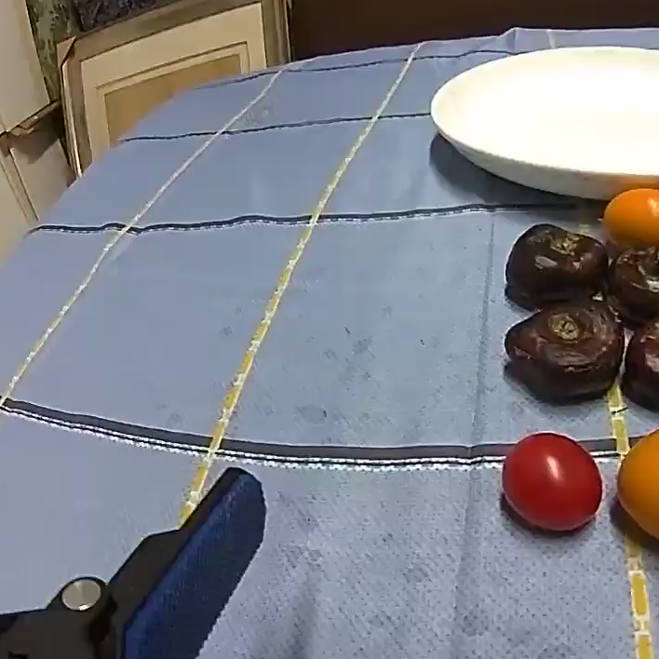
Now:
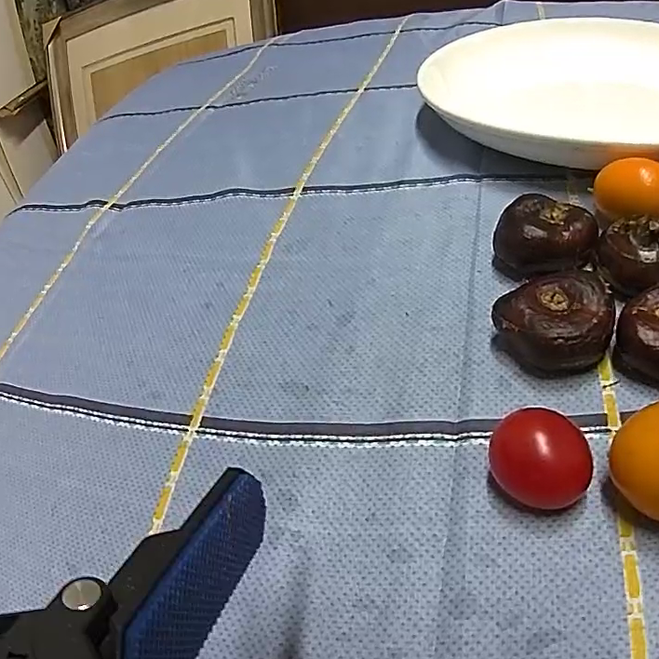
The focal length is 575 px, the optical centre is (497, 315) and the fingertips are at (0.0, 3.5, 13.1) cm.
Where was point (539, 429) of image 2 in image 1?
[551, 453]
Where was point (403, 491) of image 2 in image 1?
[418, 514]
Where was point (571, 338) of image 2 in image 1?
[581, 366]
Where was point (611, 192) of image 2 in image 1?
[621, 222]
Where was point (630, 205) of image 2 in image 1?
[639, 235]
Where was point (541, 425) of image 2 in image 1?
[552, 450]
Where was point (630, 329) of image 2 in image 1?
[639, 356]
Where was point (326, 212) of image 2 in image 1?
[342, 240]
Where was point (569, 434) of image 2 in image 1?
[579, 458]
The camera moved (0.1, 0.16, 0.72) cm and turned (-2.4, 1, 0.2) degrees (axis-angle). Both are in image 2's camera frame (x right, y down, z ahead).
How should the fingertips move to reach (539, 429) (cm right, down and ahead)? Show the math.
In image 1: (551, 453)
Lens distortion: small
With the camera's turn undone = (551, 453) rotated by (2.4, -1, -0.2) degrees = (541, 427)
Parallax in x = 541 - 539 = 2 px, too small to triangulate
Depth by eye: about 16.1 cm
Right of the camera = (x - centre x) * depth / focal length = (539 - 497) * 16.1 / 575 = 1.2 cm
Down from the camera = (y - centre y) * depth / focal length = (429 - 315) * 16.1 / 575 = 3.2 cm
From the fingertips = (right, down, depth) - fingertips = (1.2, 3.2, 16.1) - (0.0, 3.5, 13.1) = (1.2, -0.3, 3.0) cm
Would closing now pinch that exact spot? no
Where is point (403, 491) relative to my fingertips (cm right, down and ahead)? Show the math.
In image 1: (418, 514)
Lens distortion: small
With the camera's turn undone = (418, 514) rotated by (2.4, -1, -0.2) degrees = (410, 488)
Parallax in x = 410 - 403 = 7 px, too small to triangulate
Depth by eye: about 17.5 cm
Right of the camera: about -3.0 cm
Down from the camera: about 5.6 cm
From the fingertips = (right, down, depth) - fingertips = (-3.0, 5.6, 17.5) - (0.0, 3.5, 13.1) = (-3.0, 2.1, 4.4) cm
Would closing now pinch that exact spot? no
